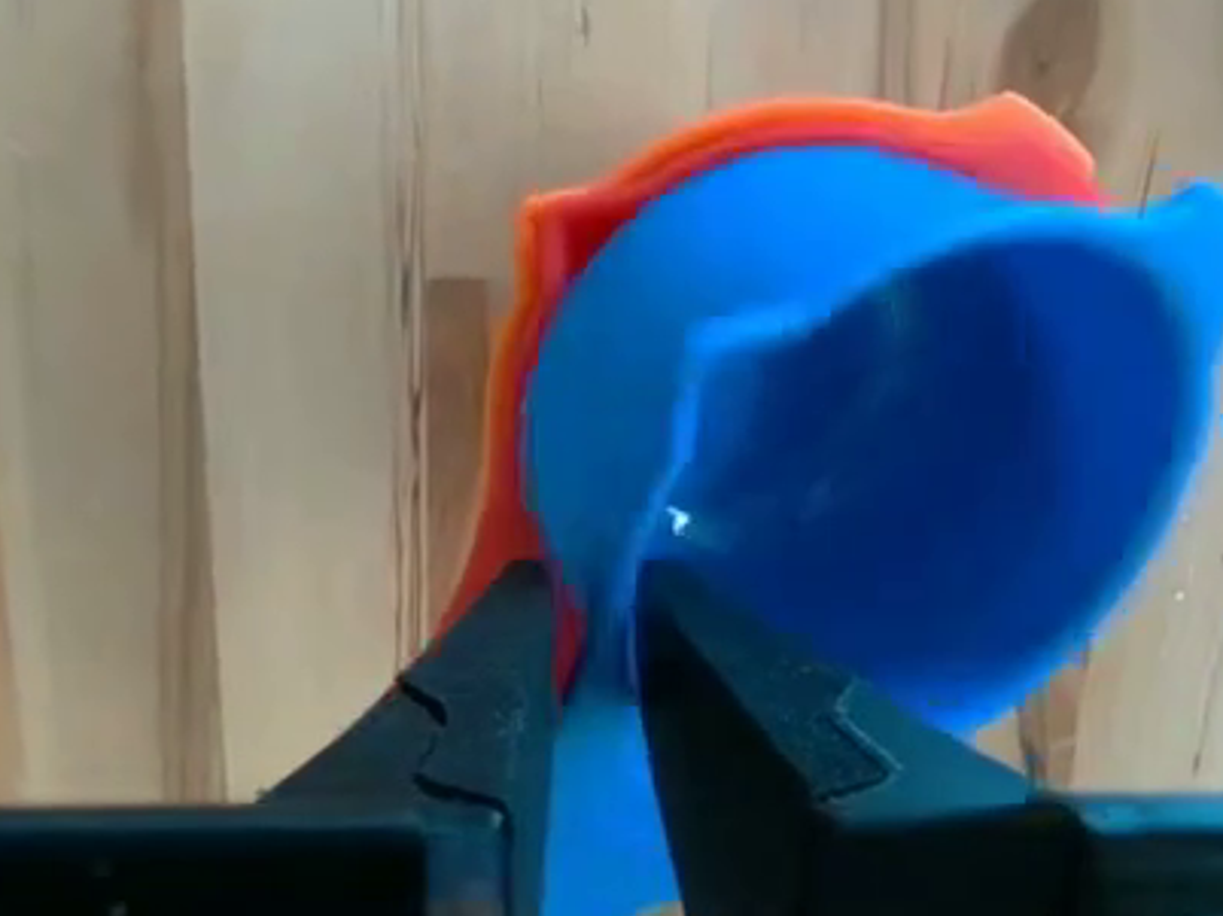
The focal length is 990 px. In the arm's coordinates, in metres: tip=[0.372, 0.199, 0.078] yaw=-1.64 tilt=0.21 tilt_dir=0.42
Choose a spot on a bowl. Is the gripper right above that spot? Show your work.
Bowl: at (603, 625)
Spot straight below the gripper: (602, 596)
Gap right in the picture ≈ 0.000 m
Gap up in the picture ≈ 0.001 m
Picture right, in the arm's axes = (cos(yaw), sin(yaw)) = (cos(-1.64), sin(-1.64)) = (-0.069, -0.998)
Picture up, in the arm's axes = (-sin(yaw), cos(yaw)) = (0.998, -0.069)
Move = gap right × picture right + gap up × picture up = 0.000 × (-0.069, -0.998) + 0.001 × (0.998, -0.069) = (0.001, 0.000) m
Goal = tip + move = (0.372, 0.199) + (0.001, 0.000) = (0.373, 0.199) m
Distance to move = √(0.001² + 0.000²) = 0.001 m
Lined up (within 0.02 m)? 0.001 < 0.02, so yes
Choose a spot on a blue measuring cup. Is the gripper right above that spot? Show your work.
Blue measuring cup: at (886, 458)
Spot straight below the gripper: (602, 596)
Gap right in the picture ≈ 0.039 m
Gap up in the picture ≈ 0.009 m
Picture right, in the arm's axes = (cos(yaw), sin(yaw)) = (cos(-1.64), sin(-1.64)) = (-0.069, -0.998)
Picture up, in the arm's axes = (-sin(yaw), cos(yaw)) = (0.998, -0.069)
Move = gap right × picture right + gap up × picture up = 0.039 × (-0.069, -0.998) + 0.009 × (0.998, -0.069) = (0.006, -0.040) m
Goal = tip + move = (0.372, 0.199) + (0.006, -0.040) = (0.378, 0.159) m
Distance to move = √(0.006² + (-0.040)²) = 0.040 m
Lined up (within 0.02 m)? 0.040 ≥ 0.02, so no
